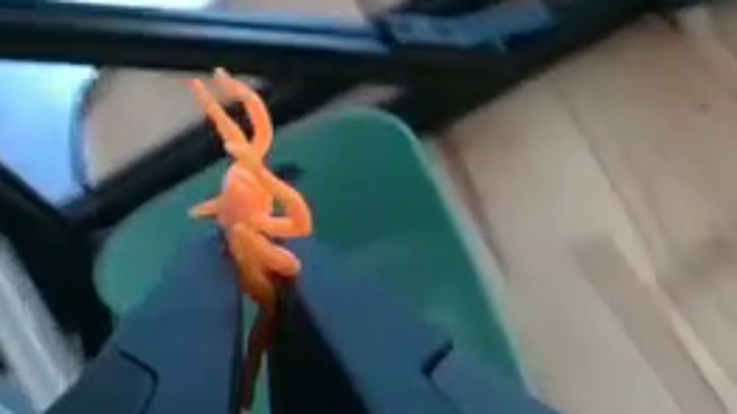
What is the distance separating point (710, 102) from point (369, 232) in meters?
0.146

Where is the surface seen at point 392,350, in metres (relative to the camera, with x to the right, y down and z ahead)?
(0.001, 0.011, 0.078)

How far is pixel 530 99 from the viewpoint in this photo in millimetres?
436

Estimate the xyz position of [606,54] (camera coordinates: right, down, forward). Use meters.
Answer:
(0.103, -0.069, 0.432)

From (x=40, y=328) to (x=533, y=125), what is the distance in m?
0.238

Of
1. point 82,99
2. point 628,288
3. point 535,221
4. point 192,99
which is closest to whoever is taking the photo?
point 628,288

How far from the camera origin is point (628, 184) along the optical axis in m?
0.396

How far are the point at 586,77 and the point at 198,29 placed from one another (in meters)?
0.177

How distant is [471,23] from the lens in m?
0.423

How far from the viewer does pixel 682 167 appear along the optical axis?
0.390 metres

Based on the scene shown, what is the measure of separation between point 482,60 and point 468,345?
127 mm

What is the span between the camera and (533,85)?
1.441ft

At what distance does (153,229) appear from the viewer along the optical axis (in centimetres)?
38.7

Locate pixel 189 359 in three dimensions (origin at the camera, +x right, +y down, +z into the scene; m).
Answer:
(-0.014, 0.012, 0.072)

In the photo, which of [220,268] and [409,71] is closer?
[220,268]

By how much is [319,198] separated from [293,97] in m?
0.061

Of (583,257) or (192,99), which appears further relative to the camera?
(192,99)

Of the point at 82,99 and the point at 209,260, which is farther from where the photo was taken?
the point at 82,99

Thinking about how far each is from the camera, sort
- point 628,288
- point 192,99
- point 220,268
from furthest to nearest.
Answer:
point 192,99
point 628,288
point 220,268

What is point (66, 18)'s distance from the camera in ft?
1.117

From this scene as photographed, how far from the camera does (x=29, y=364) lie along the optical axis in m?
0.393

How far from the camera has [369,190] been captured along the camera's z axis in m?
0.390
